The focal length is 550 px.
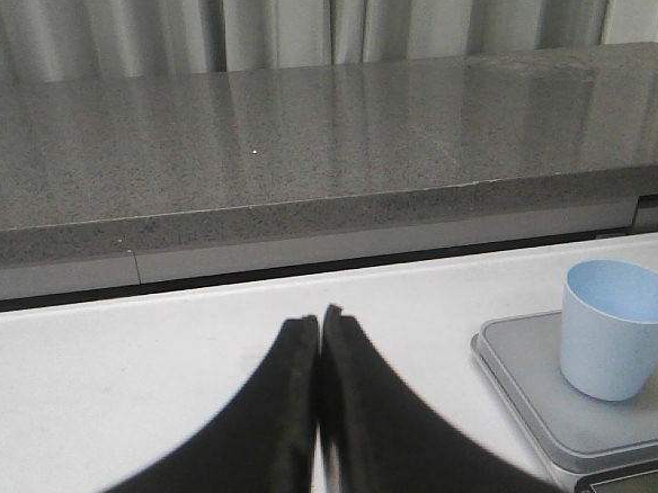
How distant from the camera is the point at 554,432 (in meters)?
0.394

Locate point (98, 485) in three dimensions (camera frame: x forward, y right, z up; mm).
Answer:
(404, -166, -172)

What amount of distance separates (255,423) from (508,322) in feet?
1.476

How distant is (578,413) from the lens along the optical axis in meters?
0.406

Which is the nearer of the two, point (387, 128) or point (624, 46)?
point (387, 128)

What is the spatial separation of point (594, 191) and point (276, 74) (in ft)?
2.141

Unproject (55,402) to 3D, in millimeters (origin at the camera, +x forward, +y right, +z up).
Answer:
(473, -231, -132)

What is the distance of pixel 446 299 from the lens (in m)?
0.585

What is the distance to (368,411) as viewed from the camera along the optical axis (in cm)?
8.1

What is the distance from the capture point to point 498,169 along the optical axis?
63.5 cm

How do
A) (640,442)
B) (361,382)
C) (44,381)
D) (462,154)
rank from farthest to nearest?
(462,154) > (44,381) > (640,442) > (361,382)

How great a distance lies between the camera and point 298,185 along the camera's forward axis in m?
0.612

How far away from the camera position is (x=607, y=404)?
1.351 feet

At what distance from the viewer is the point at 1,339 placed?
0.543m

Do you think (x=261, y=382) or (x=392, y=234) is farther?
(x=392, y=234)

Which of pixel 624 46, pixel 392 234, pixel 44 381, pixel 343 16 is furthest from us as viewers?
pixel 624 46

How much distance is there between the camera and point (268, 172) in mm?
643

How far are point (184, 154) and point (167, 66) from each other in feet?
1.683

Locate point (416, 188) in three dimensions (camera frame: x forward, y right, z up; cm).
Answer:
(59.6, 9.4, 6.3)

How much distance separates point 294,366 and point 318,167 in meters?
0.571

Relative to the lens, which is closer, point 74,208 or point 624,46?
point 74,208

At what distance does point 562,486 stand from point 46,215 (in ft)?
1.689

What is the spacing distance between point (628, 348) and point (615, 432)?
6.3cm
